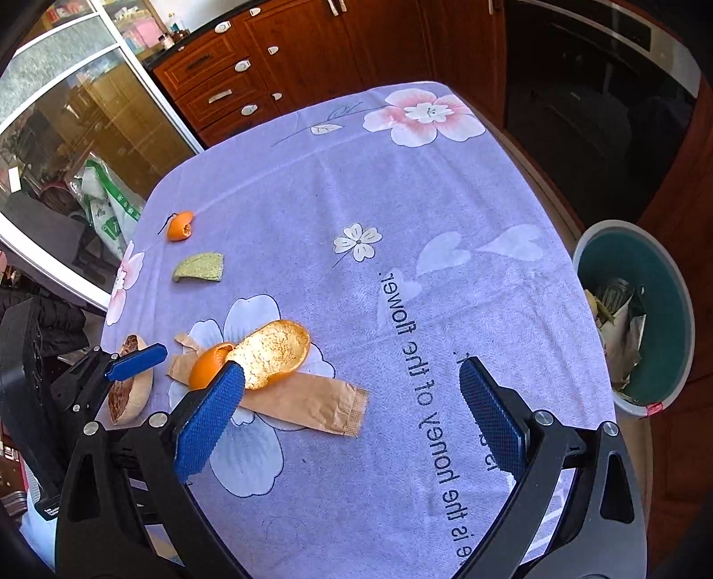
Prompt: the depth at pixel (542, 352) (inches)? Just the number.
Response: 5.9

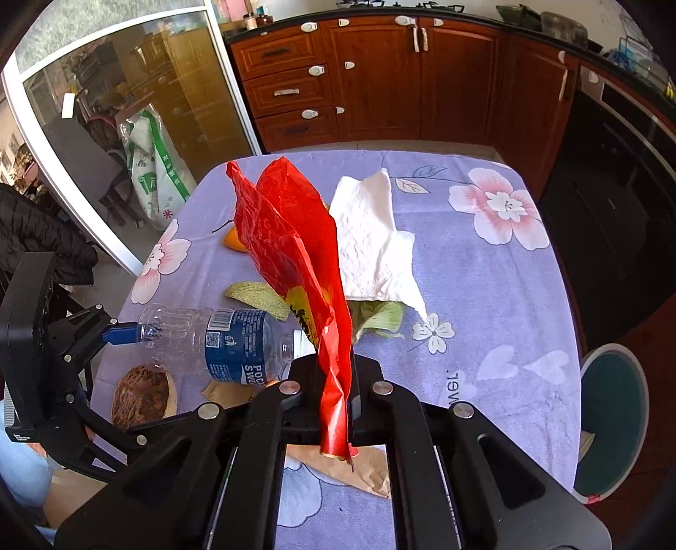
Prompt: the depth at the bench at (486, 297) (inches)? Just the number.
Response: 9.1

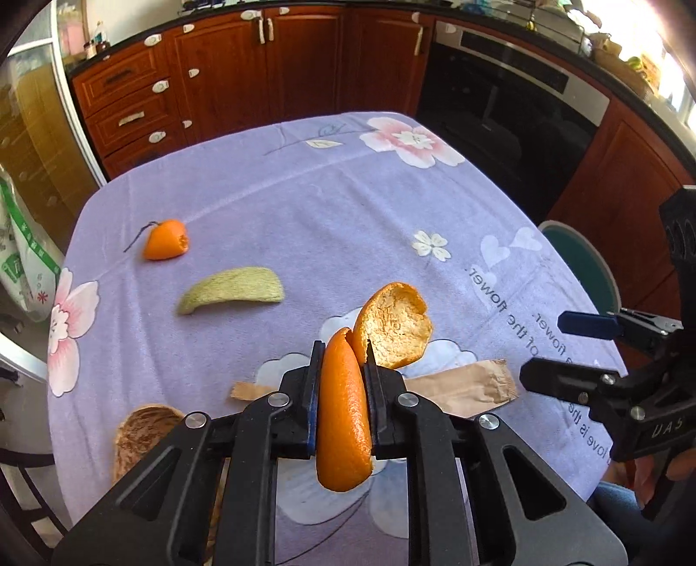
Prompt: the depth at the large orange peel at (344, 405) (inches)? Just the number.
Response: 3.0

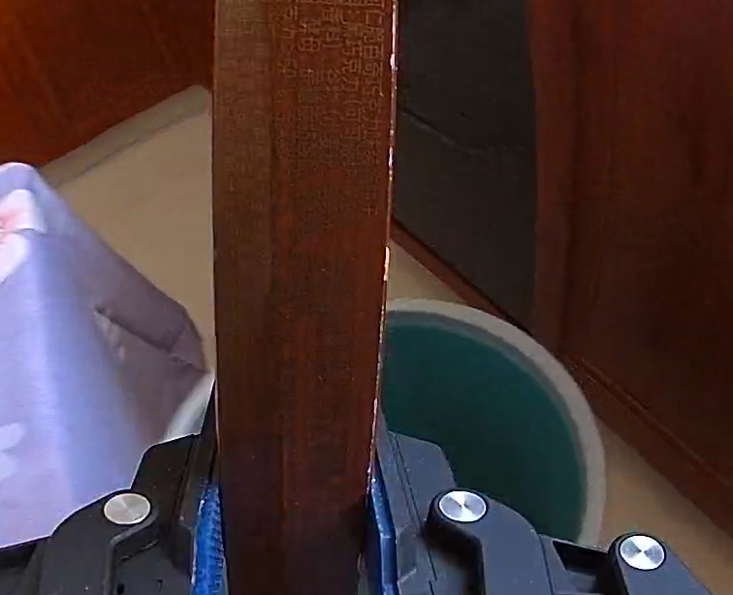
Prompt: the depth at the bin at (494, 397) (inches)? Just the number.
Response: 14.5

